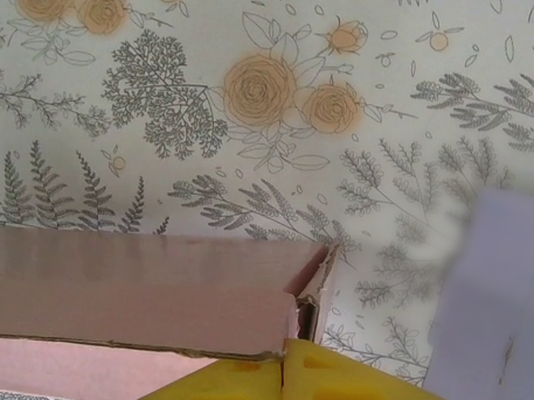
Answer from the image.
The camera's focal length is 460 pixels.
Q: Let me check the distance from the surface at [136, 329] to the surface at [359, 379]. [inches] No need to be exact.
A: 2
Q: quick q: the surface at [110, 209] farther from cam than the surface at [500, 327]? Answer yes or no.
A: Yes.
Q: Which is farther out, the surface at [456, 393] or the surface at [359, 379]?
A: surface at [456, 393]
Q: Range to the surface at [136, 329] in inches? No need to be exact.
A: 4
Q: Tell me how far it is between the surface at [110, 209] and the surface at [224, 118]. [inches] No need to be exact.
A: 3
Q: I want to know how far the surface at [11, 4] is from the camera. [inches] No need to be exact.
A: 11
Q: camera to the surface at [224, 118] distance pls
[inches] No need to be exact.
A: 10
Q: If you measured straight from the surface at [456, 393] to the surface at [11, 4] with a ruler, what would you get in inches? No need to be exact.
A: 13
